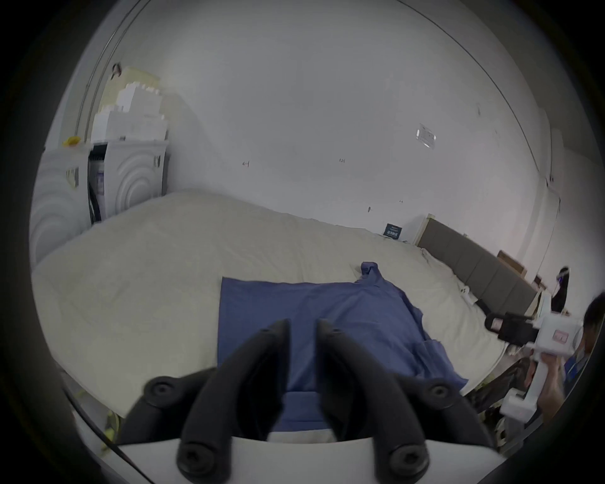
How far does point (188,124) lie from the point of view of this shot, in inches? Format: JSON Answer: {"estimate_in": 36.6}
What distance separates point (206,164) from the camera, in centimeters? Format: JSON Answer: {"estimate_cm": 107.8}
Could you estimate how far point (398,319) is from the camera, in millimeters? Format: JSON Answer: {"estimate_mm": 483}
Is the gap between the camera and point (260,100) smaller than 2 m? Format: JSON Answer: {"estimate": true}
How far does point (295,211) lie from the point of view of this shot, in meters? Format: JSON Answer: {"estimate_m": 1.294}
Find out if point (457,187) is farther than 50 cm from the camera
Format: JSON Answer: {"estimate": true}
